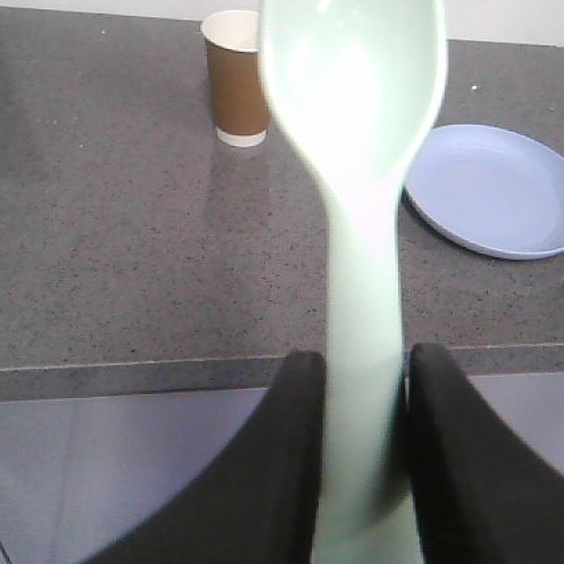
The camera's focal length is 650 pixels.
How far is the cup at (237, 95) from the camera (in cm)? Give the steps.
True span ~ 14.7 cm
Opposite edges: (228, 10), (243, 146)
Apparent span = sqrt((243 - 228)**2 + (146 - 10)**2) = 137 px
Depth = focal length * true span / apparent span = 650 * 14.7 / 137 = 69.7 cm
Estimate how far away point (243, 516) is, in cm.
6.9
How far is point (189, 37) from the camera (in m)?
0.93
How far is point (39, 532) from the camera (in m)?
0.71
